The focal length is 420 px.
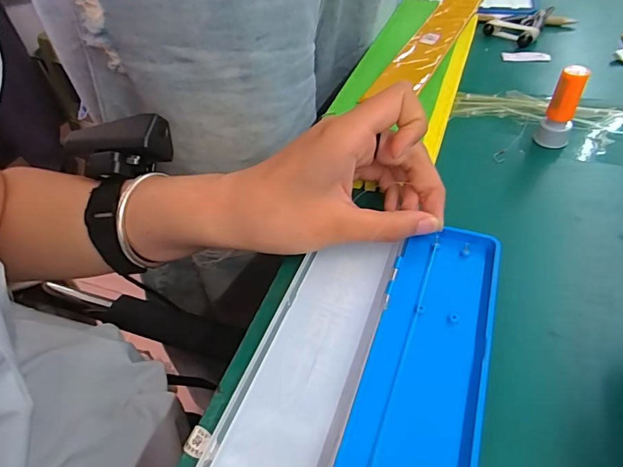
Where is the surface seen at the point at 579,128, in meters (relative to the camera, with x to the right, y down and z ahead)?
(0.218, -0.086, 0.342)

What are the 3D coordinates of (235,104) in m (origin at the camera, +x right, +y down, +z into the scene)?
(-0.058, -0.098, 0.321)

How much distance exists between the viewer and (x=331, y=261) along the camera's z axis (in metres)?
0.259

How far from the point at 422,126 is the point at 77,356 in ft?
0.925

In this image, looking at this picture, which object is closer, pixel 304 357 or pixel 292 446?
pixel 292 446

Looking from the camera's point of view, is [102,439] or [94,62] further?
[94,62]

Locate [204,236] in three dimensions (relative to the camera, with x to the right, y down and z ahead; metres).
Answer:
(-0.066, 0.002, 0.258)

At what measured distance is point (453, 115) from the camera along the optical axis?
376 mm

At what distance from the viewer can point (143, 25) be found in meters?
0.280

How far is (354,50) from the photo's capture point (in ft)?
1.434

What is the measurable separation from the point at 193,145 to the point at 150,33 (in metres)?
0.084

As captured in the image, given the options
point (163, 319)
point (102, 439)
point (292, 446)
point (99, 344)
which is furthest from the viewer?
point (163, 319)

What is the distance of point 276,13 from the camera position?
0.304 meters

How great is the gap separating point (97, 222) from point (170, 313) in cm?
15.7

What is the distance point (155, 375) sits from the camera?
0.327 m

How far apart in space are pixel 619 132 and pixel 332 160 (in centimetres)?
26.8

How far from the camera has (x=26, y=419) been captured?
0.207 metres

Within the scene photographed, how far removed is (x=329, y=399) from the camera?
203 millimetres

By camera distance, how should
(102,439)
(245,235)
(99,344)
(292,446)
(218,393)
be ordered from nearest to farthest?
(292,446)
(218,393)
(245,235)
(102,439)
(99,344)

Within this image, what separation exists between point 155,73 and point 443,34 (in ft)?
0.944

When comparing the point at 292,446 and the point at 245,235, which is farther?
the point at 245,235

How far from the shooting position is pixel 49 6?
0.318m

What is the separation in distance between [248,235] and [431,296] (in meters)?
0.111
